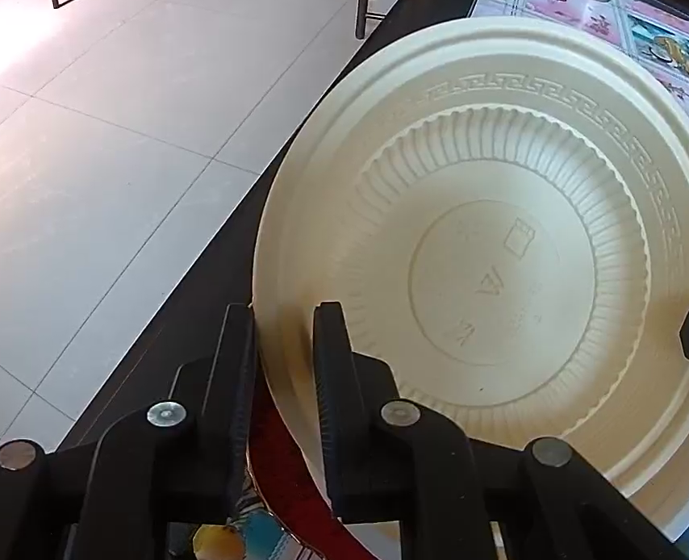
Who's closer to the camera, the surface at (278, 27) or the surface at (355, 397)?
the surface at (355, 397)
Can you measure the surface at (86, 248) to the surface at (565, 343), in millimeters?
1220 mm
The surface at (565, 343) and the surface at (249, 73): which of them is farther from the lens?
the surface at (249, 73)
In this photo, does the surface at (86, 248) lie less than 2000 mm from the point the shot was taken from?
yes
